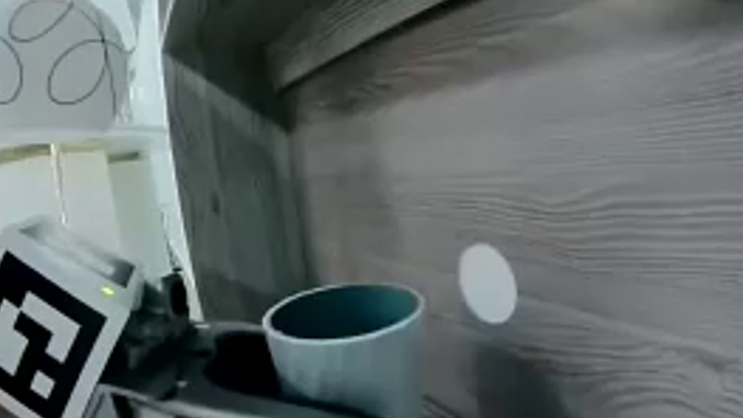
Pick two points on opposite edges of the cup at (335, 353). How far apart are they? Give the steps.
Real span ≈ 6.9 cm
Opposite edges: (269, 353), (422, 353)
Span in pixels = 422 − 269 = 153 px
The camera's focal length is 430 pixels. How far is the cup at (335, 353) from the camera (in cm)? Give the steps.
Depth = focal length × real span ÷ span in pixels = 430 × 6.9 ÷ 153 = 19.4 cm
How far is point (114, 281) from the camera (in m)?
0.164
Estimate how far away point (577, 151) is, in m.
0.186
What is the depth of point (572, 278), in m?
0.202
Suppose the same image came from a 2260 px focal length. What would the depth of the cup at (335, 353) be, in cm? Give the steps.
Depth = focal length × real span ÷ span in pixels = 2260 × 6.9 ÷ 153 = 101.9 cm
